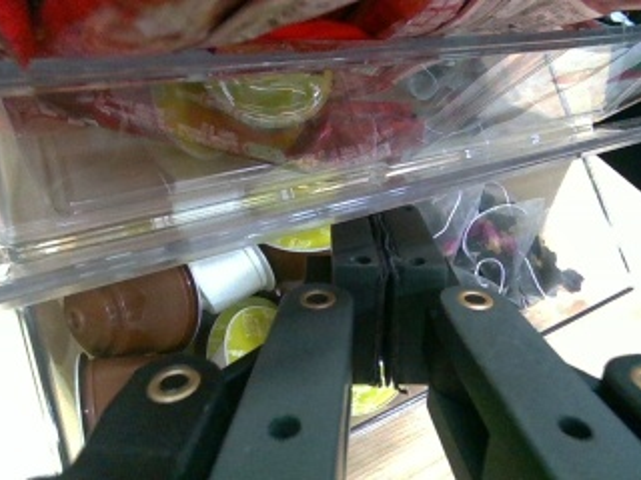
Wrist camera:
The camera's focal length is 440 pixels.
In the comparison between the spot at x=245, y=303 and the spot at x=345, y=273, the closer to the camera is the spot at x=345, y=273.
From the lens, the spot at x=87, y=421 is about 0.13 metres away.
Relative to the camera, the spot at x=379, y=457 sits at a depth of 0.22 metres.
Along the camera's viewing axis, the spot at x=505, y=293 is 0.23 metres out.
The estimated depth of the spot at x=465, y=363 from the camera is 0.06 metres.
